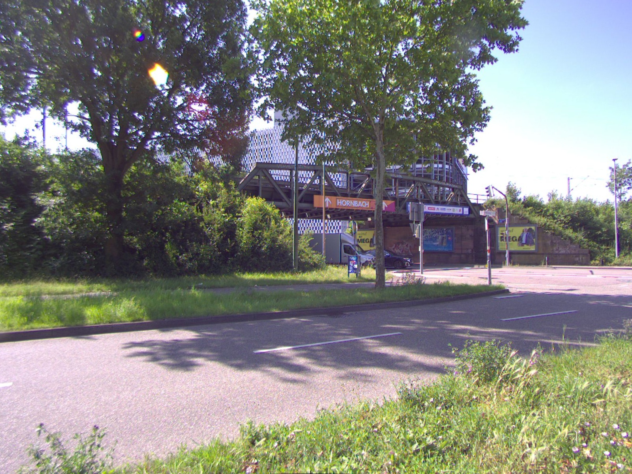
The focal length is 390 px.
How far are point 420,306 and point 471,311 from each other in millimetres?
1422

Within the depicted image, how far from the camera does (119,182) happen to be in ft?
61.6

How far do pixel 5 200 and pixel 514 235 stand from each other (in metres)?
43.1

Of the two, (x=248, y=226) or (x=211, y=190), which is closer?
(x=248, y=226)

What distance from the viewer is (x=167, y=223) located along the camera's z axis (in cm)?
1991

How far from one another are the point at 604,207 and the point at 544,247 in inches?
404

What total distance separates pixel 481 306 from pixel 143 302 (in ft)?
28.2

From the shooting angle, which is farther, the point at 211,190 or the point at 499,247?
the point at 499,247

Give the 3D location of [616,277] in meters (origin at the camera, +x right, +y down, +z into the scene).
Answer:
(16.34, 2.12, 21.31)

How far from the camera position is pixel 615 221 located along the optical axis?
41.1 metres

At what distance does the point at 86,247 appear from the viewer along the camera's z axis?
63.0 ft

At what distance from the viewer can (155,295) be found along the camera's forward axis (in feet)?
32.6

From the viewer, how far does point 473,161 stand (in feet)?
51.3

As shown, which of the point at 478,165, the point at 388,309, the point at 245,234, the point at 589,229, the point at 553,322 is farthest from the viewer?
the point at 589,229

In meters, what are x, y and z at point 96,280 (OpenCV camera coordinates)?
(-9.45, 1.80, 16.60)

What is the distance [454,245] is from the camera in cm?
4488

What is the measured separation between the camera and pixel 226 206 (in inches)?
975

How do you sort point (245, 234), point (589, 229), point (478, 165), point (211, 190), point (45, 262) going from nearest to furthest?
point (478, 165) → point (45, 262) → point (245, 234) → point (211, 190) → point (589, 229)

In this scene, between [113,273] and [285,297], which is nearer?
[285,297]

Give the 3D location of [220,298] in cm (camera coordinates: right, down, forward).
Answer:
(-273, 170, 1107)

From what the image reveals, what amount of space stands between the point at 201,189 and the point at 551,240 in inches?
1407

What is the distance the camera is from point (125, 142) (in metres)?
20.4

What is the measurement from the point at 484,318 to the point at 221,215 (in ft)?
56.4
